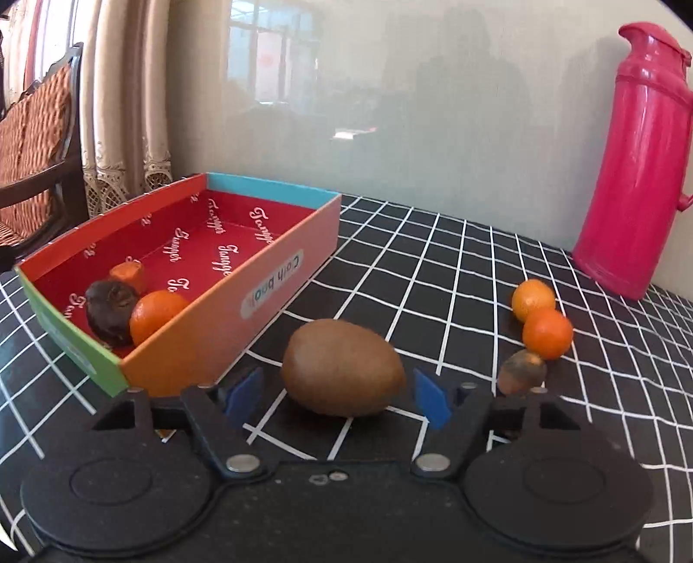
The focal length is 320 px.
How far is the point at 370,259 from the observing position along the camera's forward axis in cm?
30.1

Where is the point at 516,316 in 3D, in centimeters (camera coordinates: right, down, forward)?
(14.7, 1.9, 24.1)

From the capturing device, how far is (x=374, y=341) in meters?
0.13

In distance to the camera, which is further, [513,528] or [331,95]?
[331,95]

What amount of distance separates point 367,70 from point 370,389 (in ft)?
1.51

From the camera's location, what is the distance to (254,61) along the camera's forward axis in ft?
1.44

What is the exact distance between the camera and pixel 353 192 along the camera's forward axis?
1.652 ft

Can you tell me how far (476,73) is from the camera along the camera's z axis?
1.118 ft

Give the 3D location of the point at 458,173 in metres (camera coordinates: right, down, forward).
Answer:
(0.173, -0.177, 0.426)

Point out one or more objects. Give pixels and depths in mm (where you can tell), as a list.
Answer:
- mottled brownish fruit (522, 372): 162 mm
- orange chunk (127, 273): 205 mm
- brown kiwi (341, 368): 125 mm
- dark fruit (111, 312): 163 mm
- colourful box (277, 277): 205 mm
- tall pink thermos jug (636, 173)

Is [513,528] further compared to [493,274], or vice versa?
[493,274]

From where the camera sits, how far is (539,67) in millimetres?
296

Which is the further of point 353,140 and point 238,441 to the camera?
point 353,140

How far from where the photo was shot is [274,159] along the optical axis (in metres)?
0.52

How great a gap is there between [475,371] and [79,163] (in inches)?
32.11

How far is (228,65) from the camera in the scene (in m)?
0.46

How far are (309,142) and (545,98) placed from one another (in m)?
0.38

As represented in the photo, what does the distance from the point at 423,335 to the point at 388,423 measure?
0.08 meters
